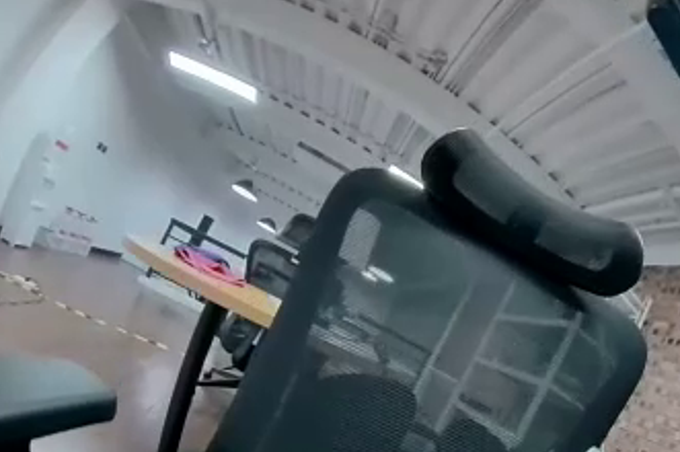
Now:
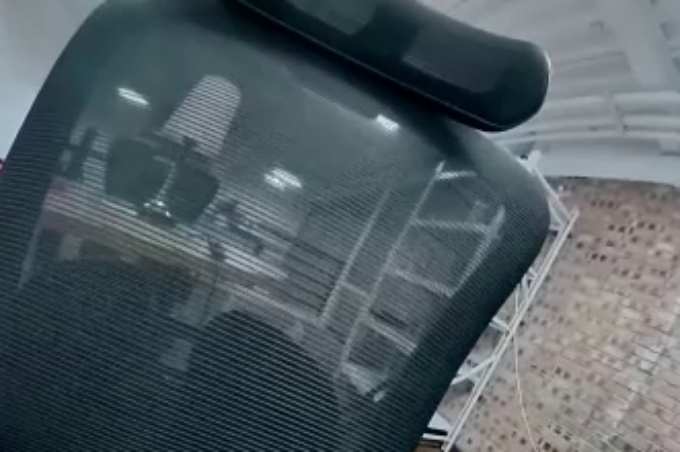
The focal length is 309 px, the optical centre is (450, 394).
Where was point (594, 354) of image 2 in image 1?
[677, 436]
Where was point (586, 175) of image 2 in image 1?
[655, 264]
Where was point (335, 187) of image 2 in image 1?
[519, 341]
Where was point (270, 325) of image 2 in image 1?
[486, 424]
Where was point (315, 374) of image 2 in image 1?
out of view
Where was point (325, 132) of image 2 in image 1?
[510, 304]
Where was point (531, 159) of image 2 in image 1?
hidden
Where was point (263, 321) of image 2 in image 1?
[482, 422]
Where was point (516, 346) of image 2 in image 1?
hidden
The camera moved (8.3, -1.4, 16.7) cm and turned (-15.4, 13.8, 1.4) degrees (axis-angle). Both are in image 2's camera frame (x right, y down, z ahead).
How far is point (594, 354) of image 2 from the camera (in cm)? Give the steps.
Match in image 1: (677, 436)
Lens distortion: too large to triangulate
Estimated depth ≈ 169.0 cm
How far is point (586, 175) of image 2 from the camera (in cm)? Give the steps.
Match in image 1: (655, 264)
Lens distortion: too large to triangulate
Estimated depth ≈ 192.7 cm
